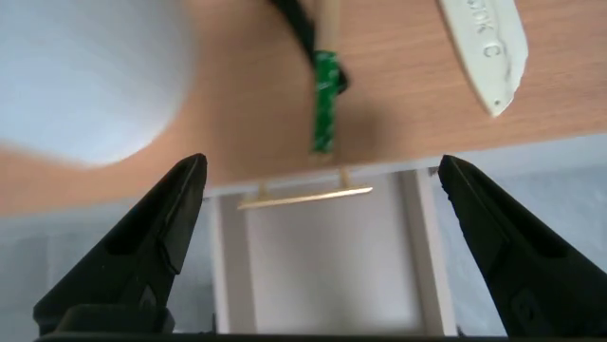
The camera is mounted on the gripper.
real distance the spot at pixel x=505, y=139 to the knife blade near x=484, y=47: 64mm
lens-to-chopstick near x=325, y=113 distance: 210mm
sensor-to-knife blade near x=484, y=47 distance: 210mm
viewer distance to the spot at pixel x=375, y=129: 224mm
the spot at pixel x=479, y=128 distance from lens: 215mm
